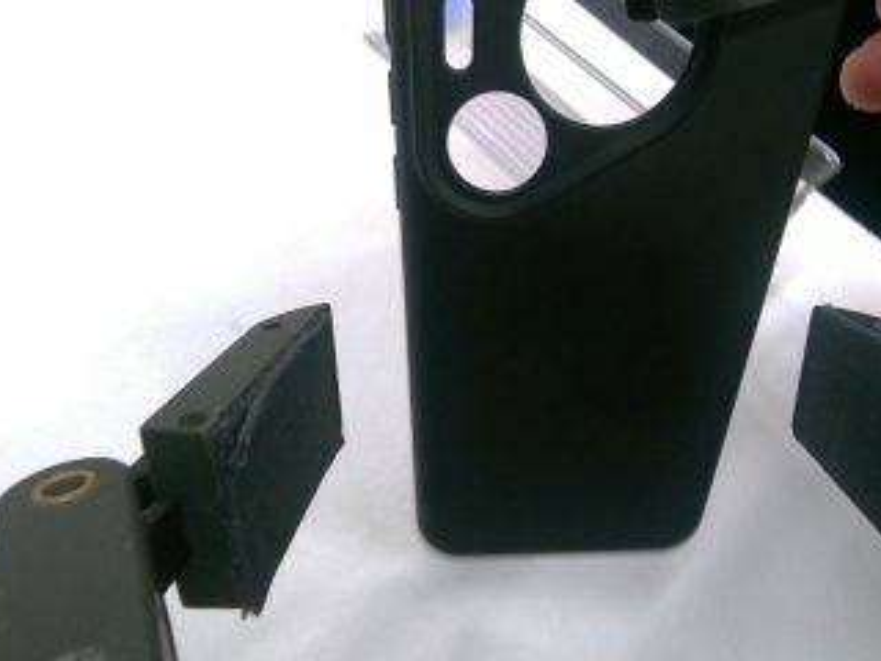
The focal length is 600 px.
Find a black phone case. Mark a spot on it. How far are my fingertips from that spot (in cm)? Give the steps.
Where the fingertips would meet: pixel (560, 365), depth ≈ 11.2 cm
Black phone case: pixel (590, 276), depth ≈ 11.5 cm
Ahead = object depth − fingertip depth = 11.5 − 11.2 = 0.3 cm
Right of the fingertips ≈ 0.6 cm
Down from the fingertips ≈ -1.7 cm
Straight-line distance = √(ahead² + right² + down²) = √(0.3² + 0.6² + (-1.7)²) = 1.8 cm
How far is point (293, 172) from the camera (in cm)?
26.2
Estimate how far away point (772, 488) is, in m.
0.244
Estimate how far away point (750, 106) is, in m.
0.102
